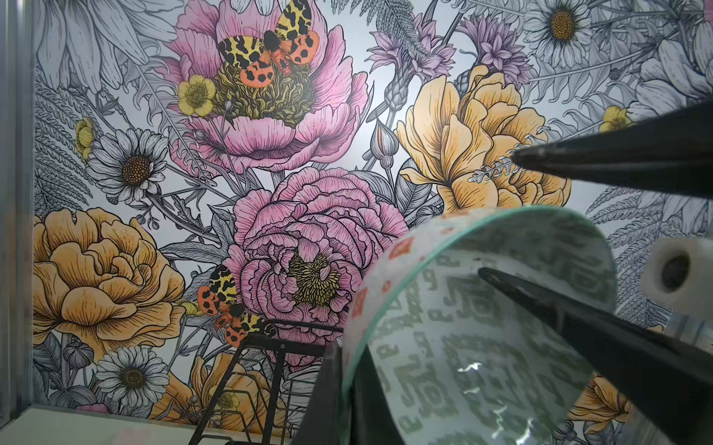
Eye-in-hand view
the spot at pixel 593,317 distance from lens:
2.8 in
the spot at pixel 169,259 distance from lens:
17.2 in
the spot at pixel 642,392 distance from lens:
2.4 in
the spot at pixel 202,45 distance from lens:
15.3 in
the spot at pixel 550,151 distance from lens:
3.6 in
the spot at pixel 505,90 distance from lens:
16.6 in
